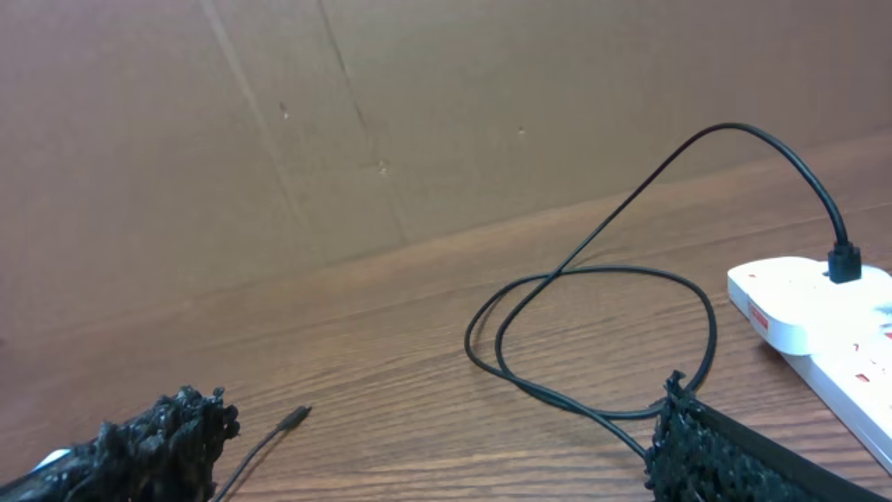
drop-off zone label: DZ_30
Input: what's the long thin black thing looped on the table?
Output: a black cable
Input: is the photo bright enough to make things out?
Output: yes, it's lit well enough to see everything clearly.
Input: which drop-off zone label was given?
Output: the drop-off zone label is DZ_30.
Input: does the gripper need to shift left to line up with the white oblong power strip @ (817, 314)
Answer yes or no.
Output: No
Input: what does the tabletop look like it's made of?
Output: it looks like wood, or something with a wood-grain finish.
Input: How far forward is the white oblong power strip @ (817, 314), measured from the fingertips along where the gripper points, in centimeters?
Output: That'd be 14.7cm.
